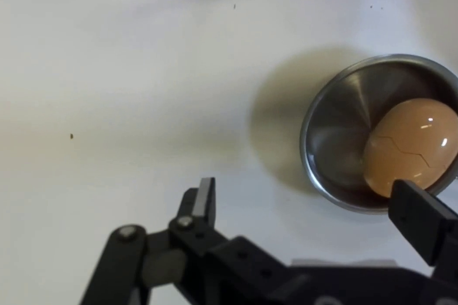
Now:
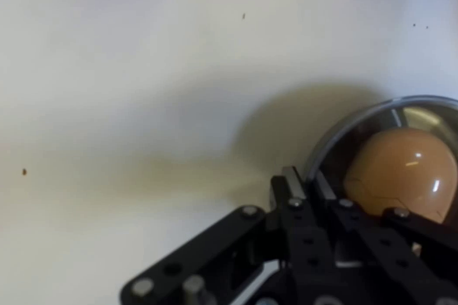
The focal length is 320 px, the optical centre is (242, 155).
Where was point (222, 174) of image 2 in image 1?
[224, 134]
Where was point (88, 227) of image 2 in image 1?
[122, 179]
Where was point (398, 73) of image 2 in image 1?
[361, 47]
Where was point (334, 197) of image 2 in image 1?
on the gripper
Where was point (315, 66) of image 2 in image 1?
[293, 43]
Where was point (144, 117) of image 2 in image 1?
[161, 89]
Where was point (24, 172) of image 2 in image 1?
[71, 136]
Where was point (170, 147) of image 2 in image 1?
[182, 113]
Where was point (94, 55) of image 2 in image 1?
[121, 42]
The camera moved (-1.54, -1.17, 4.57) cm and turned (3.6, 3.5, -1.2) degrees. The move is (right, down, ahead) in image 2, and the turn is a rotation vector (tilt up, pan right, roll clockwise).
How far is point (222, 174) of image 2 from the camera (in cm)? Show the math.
In image 1: (224, 134)
Lens distortion: small
Without the rotation = (224, 134) rotated by (-3.6, -3.5, 1.2) degrees = (205, 154)
Parallax in y = 154 - 174 = -20 px
Pixels from centre = 154 - 155 = -1 px
Depth = (focal length * move down - pixels from centre * move ahead) / parallax = (320 * (-1.17) - (-1) * 4.57) / (-20) = (-374.4 - (-4.57)) / (-20) = -369.83 / (-20) = 18.5 cm
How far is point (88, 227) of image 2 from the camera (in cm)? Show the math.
In image 1: (122, 179)
Lens distortion: small
Without the rotation = (122, 179) rotated by (-3.6, -3.5, 1.2) degrees = (98, 197)
Parallax in y = 197 - 227 = -30 px
Pixels from centre = 197 - 155 = 42 px
Depth = (focal length * move down - pixels from centre * move ahead) / parallax = (320 * (-1.17) - 42 * 4.57) / (-30) = (-374.4 - 191.94) / (-30) = -566.34 / (-30) = 18.9 cm
